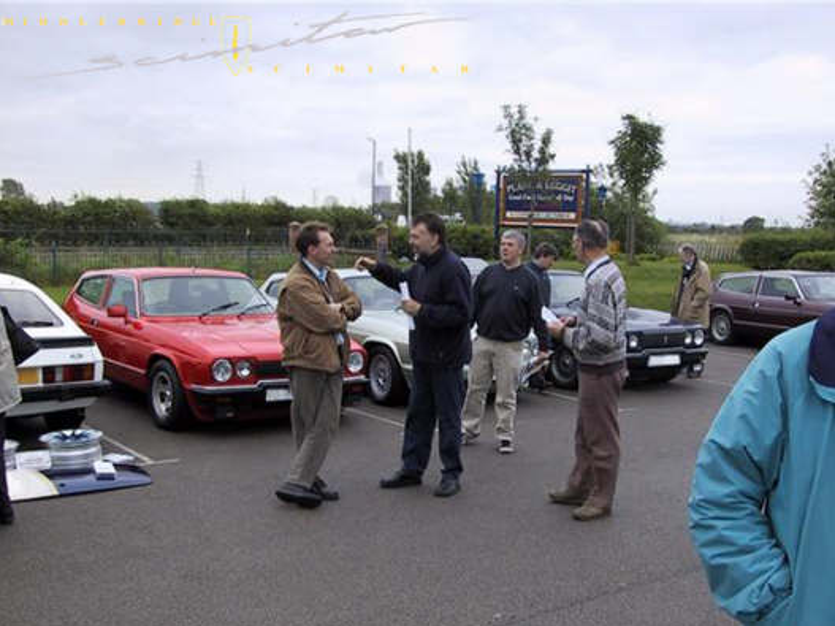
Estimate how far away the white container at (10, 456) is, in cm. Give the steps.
Edge pixels: (11, 439), (9, 469)
Physical size ≈ 23.3 cm
Size in pixels = √((11 − 9)² + (469 − 439)²) = 30 px
Focal length ≈ 840 px
Distance from the camera = focal length × physical size ÷ size in pixels = 840 × 23.3 ÷ 30 = 652.4 cm
